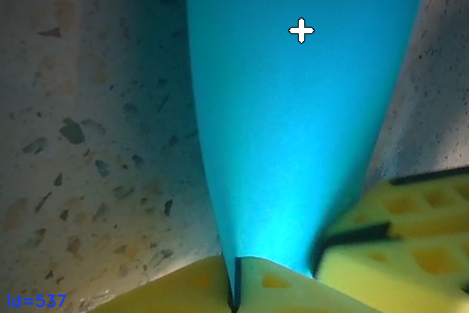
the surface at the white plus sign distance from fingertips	5 cm.
